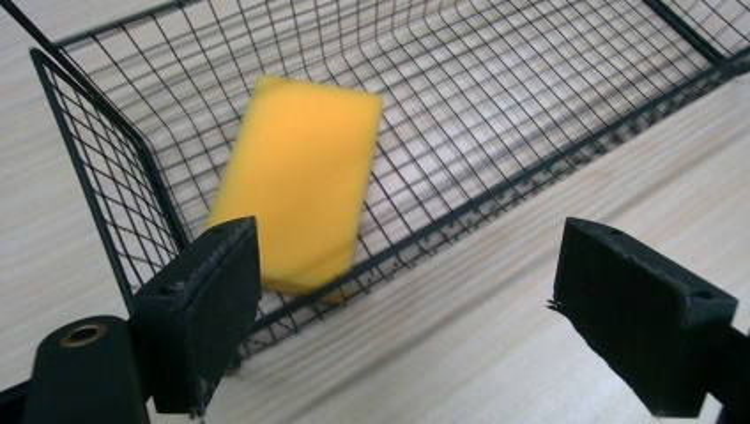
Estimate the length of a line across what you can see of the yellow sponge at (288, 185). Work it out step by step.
Real span ≈ 6.7 cm
Endpoints: (225, 173), (360, 199)
Span in pixels = sqrt((360 - 225)^2 + (199 - 173)^2) = 137 px
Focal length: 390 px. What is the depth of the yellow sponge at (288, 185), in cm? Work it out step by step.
Depth = focal length * real span / span in pixels = 390 * 6.7 / 137 = 19.1 cm
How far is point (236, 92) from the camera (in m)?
0.241
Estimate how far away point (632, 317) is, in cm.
7.2
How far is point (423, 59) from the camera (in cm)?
25.5
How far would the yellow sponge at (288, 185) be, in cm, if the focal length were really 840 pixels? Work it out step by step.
Depth = focal length * real span / span in pixels = 840 * 6.7 / 137 = 41.1 cm
